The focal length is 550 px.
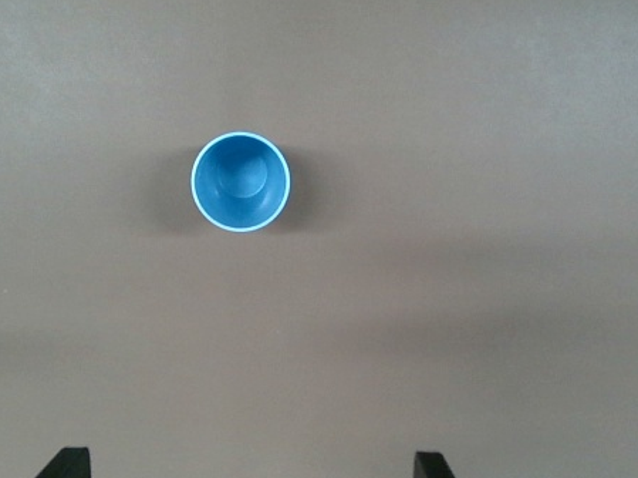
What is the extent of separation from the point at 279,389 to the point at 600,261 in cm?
36.7

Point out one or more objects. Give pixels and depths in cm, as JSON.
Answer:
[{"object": "cup", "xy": [242, 182], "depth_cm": 53.9}]

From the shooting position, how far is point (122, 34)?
50.4cm

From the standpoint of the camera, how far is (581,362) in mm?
612

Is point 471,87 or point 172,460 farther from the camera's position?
point 172,460

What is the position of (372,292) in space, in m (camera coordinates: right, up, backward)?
(0.055, -0.056, -0.574)

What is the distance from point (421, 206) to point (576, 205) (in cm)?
16.2

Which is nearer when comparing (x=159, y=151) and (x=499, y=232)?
(x=159, y=151)

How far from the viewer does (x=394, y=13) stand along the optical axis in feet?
1.72

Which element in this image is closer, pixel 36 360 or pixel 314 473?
pixel 36 360

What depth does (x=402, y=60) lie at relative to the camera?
0.53 m

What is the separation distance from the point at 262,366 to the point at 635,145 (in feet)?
1.46

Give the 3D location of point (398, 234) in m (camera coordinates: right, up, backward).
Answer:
(0.080, 0.005, -0.565)

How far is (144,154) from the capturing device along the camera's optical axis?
1.726 feet

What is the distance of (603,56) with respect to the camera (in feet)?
1.81

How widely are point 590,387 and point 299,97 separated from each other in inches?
17.72

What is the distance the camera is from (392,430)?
60.6 cm

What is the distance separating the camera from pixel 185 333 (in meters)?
0.56
